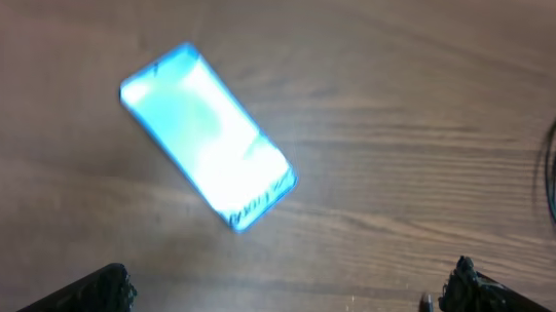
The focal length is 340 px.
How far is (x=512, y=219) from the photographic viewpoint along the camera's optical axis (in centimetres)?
39.1

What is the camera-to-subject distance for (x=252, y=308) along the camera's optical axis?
0.975ft

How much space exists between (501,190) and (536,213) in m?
0.067

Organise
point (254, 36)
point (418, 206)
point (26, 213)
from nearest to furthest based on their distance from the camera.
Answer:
point (26, 213)
point (254, 36)
point (418, 206)

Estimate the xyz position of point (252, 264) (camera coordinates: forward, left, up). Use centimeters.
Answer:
(30.1, 2.3, -9.8)

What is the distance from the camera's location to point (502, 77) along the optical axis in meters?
0.410

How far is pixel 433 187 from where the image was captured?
36.4cm

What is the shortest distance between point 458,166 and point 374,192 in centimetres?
11.8

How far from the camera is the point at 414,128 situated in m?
0.365

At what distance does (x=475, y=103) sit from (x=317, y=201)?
0.783 ft

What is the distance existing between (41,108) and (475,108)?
1.450ft

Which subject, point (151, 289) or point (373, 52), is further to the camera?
point (373, 52)

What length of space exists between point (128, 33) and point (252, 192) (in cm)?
17.3

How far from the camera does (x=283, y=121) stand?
32.4 cm

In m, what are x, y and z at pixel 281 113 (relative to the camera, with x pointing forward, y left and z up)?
(0.324, -0.003, 0.041)

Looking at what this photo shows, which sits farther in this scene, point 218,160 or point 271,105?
point 271,105

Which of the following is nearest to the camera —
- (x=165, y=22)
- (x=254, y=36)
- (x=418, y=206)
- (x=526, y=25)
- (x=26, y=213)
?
(x=26, y=213)

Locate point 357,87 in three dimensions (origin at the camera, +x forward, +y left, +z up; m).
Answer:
(0.350, -0.084, 0.072)

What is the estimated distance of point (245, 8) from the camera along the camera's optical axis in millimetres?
325

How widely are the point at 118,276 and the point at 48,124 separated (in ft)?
0.762

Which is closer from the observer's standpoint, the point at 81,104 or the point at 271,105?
the point at 81,104

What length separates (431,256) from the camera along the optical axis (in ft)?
1.162

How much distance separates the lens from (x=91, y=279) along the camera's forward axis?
82 mm
